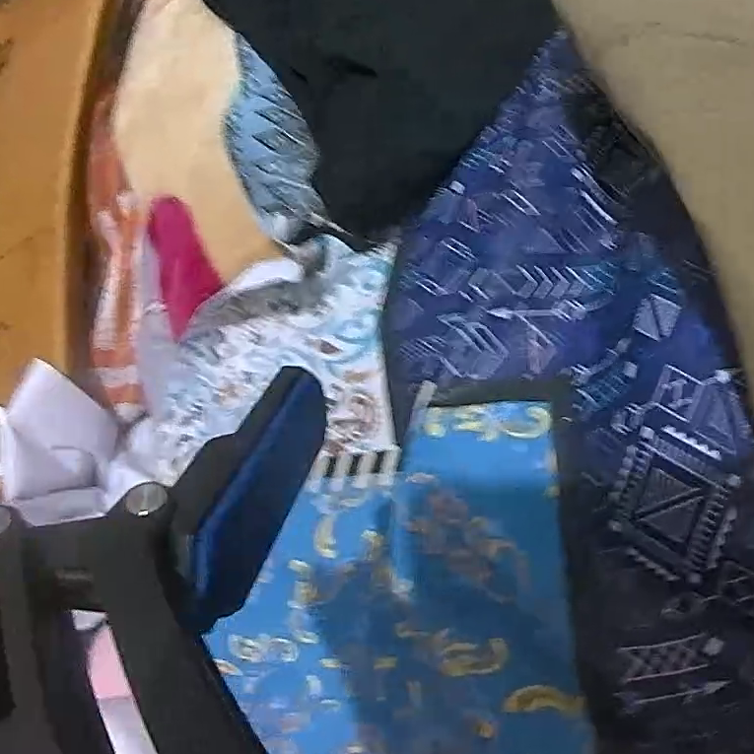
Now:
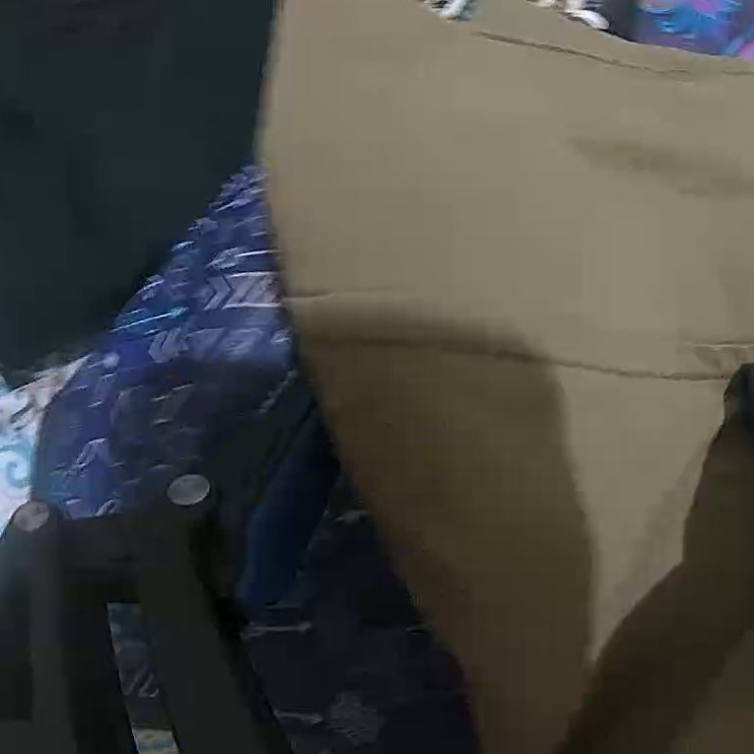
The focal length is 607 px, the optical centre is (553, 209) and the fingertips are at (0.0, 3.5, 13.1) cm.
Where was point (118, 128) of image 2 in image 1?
[433, 62]
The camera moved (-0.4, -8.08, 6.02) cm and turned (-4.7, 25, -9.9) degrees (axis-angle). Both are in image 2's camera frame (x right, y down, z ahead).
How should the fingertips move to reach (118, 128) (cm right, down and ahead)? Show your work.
Same point in image 1: (433, 62)
Lens distortion: large, but it has little effect on this depth
Corrected for the turn = (433, 62) rotated by (4.7, -25, 9.9) degrees = (144, -79)
Parallax in y = -79 - 128 = -207 px
Pixels from centre = -79 - 209 = -288 px
Depth = (focal length · move down - pixels from centre · move ahead) / parallax = (607 · (-8.08) - (-288) · 6.02) / (-207) = (-4904.56 - (-1733.76)) / (-207) = -3170.8 / (-207) = 15.3 cm
Right of the camera ≈ -13.6 cm
Down from the camera ≈ -2.5 cm
Offset = (right, down, depth) - fingertips = (-13.6, -2.5, 15.3) - (0.0, 3.5, 13.1) = (-13.6, -6.0, 2.2) cm
Is that point where the fingertips would close? no
